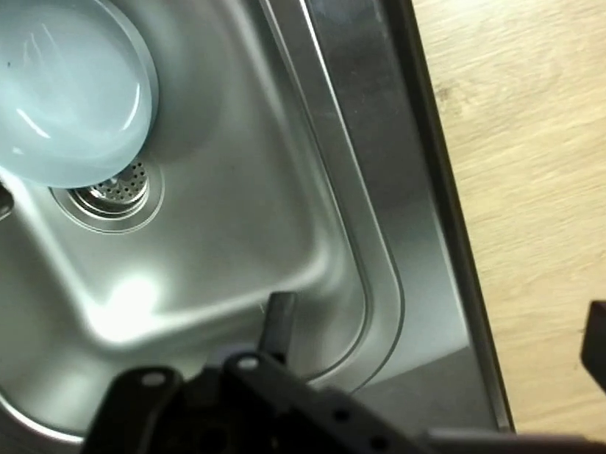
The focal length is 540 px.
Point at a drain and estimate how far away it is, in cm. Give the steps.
Location: (113, 206)
Edge pixels: (70, 217), (163, 184)
Apparent size = sqrt((163 - 70)^2 + (217 - 184)^2) = 99 px
Physical size ≈ 10.8 cm
Depth = focal length * physical size / apparent size = 540 * 10.8 / 99 = 58.9 cm
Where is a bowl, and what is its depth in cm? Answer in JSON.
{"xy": [45, 76], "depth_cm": 50.1}
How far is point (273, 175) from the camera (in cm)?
54.7
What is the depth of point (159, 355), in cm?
61.9
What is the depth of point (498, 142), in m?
0.41
